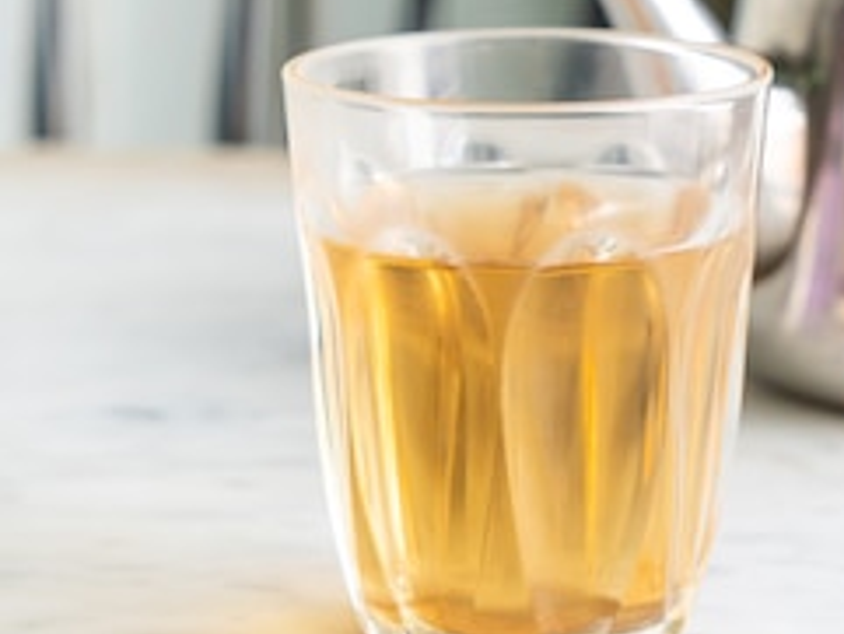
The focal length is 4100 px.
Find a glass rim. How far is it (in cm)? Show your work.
Pixel: (523, 110)
Opposite edges: (281, 75), (772, 71)
Size in the image = sqrt((772 - 281)^2 + (75 - 71)^2) = 491 px
Physical size ≈ 8.9 cm
Depth = focal length * physical size / size in the image = 4100 * 8.9 / 491 = 74.3 cm
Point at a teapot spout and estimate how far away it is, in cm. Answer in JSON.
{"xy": [691, 22], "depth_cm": 84.4}
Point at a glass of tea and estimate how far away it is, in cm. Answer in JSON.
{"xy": [523, 331], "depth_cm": 71.4}
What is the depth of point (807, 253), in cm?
83.6
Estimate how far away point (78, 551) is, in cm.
77.0
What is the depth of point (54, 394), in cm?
86.3
